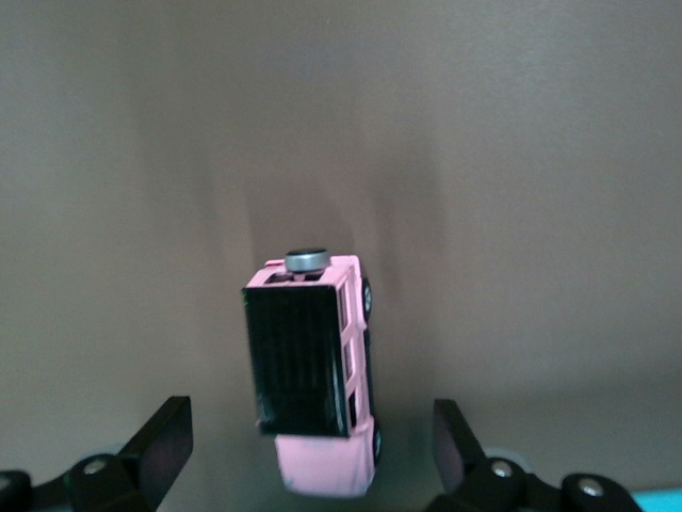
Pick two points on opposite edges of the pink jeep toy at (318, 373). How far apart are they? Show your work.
Real size ~ 5.4 cm
Edge pixels: (254, 378), (370, 370)
Size in pixels = sqrt((370 - 254)**2 + (378 - 370)**2) = 116 px
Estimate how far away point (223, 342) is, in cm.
23.5
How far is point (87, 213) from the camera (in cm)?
24.1
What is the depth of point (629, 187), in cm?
18.6
